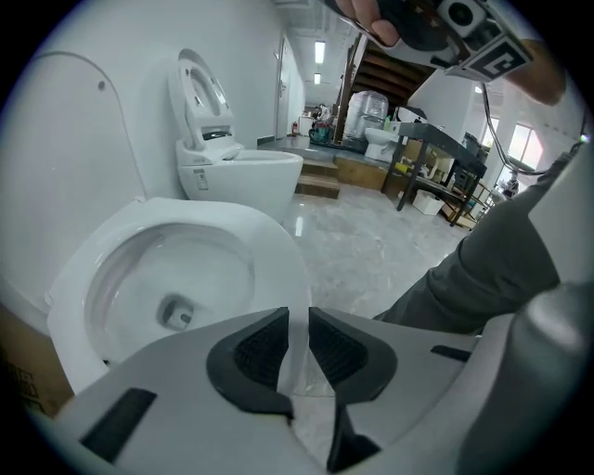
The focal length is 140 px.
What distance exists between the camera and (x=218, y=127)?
567 millimetres

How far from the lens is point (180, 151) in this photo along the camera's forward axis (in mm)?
483

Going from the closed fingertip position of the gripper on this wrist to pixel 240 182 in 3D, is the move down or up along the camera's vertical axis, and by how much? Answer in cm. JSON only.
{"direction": "up", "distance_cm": 30.2}

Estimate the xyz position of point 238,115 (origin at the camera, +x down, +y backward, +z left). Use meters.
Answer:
(-1.220, -1.057, 0.571)

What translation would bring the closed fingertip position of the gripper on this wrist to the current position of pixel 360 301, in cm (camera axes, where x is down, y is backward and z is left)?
(21.5, -42.2, -26.1)

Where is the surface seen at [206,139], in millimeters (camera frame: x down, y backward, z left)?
(-448, -488, 408)

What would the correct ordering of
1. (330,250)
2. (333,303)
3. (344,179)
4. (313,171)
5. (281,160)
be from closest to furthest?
1. (333,303)
2. (281,160)
3. (330,250)
4. (313,171)
5. (344,179)

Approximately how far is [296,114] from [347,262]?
16.061ft

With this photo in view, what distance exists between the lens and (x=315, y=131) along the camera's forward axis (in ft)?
8.112

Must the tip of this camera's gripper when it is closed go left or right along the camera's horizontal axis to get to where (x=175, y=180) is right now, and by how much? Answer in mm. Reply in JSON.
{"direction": "left", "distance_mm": 686}

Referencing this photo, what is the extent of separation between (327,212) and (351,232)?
26.2 centimetres

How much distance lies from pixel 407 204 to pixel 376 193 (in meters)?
0.435

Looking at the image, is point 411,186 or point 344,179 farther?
point 344,179

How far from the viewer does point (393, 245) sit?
83.9 cm

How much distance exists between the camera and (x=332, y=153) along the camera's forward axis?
1.654 metres

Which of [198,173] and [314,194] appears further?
[314,194]

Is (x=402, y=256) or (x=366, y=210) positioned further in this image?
(x=366, y=210)

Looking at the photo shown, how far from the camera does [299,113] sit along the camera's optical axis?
12.472 ft

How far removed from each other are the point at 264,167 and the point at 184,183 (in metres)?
0.455

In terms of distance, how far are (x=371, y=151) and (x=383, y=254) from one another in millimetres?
1910

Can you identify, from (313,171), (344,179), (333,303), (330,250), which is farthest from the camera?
(344,179)

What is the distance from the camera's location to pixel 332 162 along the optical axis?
1.541 meters

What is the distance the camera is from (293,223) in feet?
3.015

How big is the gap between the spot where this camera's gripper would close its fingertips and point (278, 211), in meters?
0.701

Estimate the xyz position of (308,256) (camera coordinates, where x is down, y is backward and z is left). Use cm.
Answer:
(9.2, -70.8, -6.0)

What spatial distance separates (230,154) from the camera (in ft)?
2.120

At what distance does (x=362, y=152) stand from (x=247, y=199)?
2.381m
